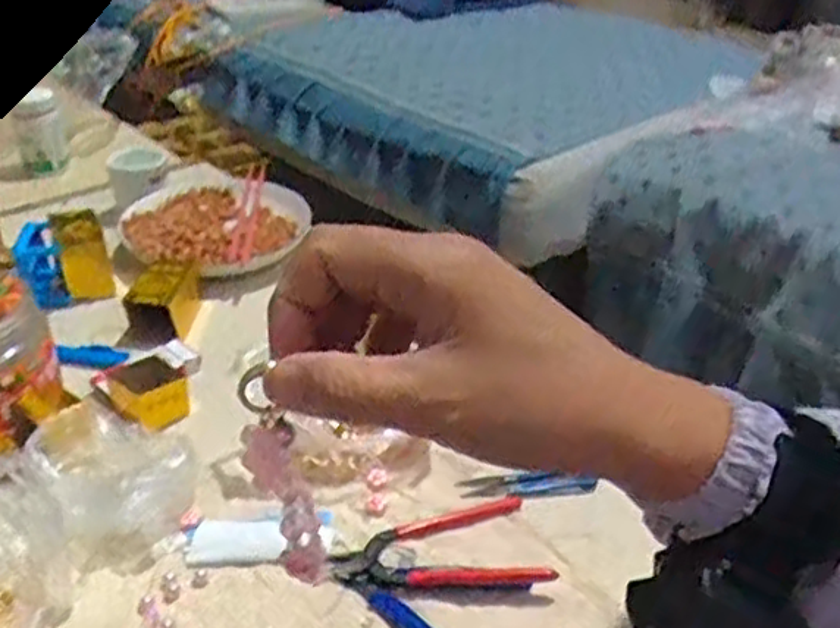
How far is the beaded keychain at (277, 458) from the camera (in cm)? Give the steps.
Opposite edges: (245, 373), (311, 583)
Real span ~ 8.0 cm
Span in the image = sqrt((311 - 245)**2 + (583 - 373)**2) = 220 px
Focal length ~ 850 px
Distance = focal length * real span / span in the image = 850 * 8.0 / 220 = 30.9 cm
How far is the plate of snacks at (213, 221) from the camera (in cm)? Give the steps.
Opposite edges: (121, 239), (312, 216)
Real span ~ 20.4 cm
Span in the image = sqrt((312 - 121)**2 + (239 - 216)**2) = 192 px
Distance = focal length * real span / span in the image = 850 * 20.4 / 192 = 90.3 cm
